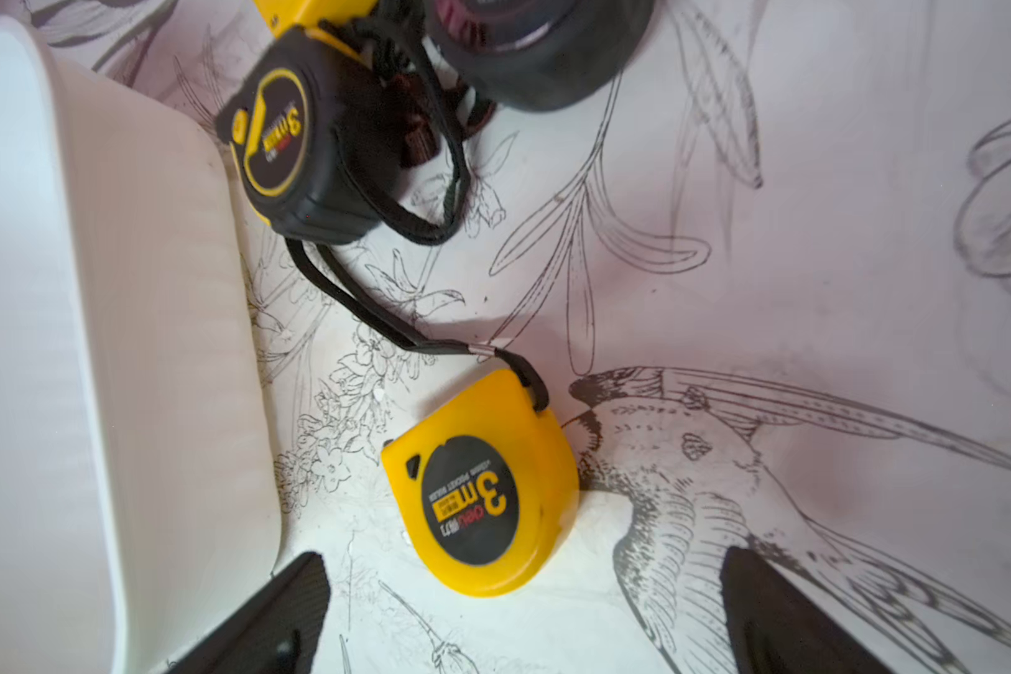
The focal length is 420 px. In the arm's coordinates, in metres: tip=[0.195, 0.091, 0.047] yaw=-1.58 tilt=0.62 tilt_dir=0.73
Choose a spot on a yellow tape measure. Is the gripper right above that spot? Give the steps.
Yellow tape measure: at (484, 489)
Going straight down, the gripper lands at: (564, 530)
Offset right in the picture: about -0.022 m
Offset up in the picture: about 0.010 m
Picture right, in the arm's axes = (cos(yaw), sin(yaw)) = (cos(-1.58), sin(-1.58)) = (-0.009, -1.000)
Picture up, in the arm's axes = (-sin(yaw), cos(yaw)) = (1.000, -0.009)
Move = offset right * picture right + offset up * picture up = -0.022 * (-0.009, -1.000) + 0.010 * (1.000, -0.009) = (0.010, 0.022) m
Goal = tip + move = (0.195, 0.091) + (0.010, 0.022) = (0.205, 0.113) m
Distance to move = sqrt(0.010^2 + 0.022^2) = 0.024 m
Lined up (within 0.02 m)? 0.024 >= 0.02, so no
